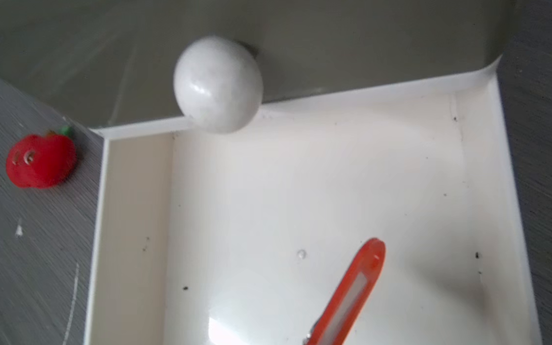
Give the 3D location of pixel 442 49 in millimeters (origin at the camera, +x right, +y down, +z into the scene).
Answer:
(56, -38, 106)

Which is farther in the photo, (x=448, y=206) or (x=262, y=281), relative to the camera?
(x=262, y=281)

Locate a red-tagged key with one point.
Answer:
(349, 298)

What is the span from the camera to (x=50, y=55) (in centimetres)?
12.1

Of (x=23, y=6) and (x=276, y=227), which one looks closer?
(x=23, y=6)

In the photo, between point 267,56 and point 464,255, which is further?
point 464,255

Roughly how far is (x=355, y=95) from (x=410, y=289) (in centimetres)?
9.7

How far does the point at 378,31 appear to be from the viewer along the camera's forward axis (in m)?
0.101

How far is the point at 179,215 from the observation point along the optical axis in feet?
0.731

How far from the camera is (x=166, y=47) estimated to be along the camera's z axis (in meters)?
0.114

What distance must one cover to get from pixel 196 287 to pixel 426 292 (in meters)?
0.134

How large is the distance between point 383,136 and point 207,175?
0.114 m

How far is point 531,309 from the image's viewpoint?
107mm

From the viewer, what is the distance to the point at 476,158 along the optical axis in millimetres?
150

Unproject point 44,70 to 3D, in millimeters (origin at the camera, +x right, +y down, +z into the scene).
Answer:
(-81, -34, 129)

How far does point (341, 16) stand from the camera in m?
0.097

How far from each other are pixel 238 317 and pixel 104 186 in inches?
3.89

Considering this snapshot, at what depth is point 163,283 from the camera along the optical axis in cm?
21.2
